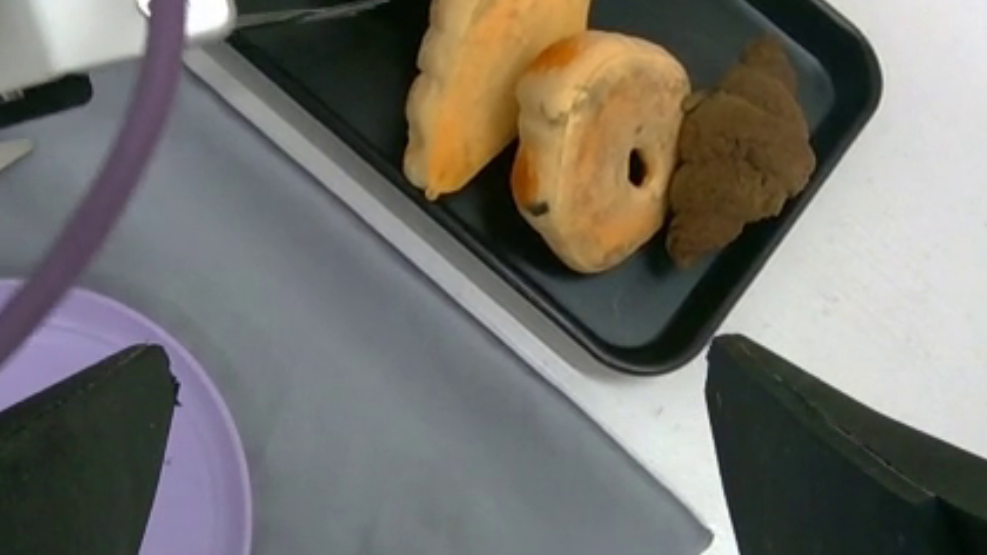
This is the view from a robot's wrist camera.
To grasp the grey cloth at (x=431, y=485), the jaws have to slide left.
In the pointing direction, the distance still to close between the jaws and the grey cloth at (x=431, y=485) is 9.6 cm.
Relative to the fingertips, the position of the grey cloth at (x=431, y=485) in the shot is lower.
